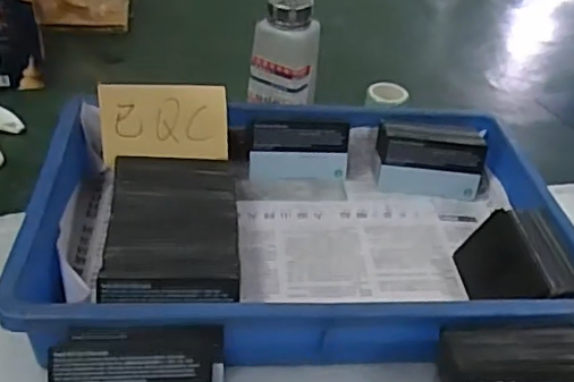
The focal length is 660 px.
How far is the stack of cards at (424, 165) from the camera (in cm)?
55.8
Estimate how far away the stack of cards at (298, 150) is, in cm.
56.1
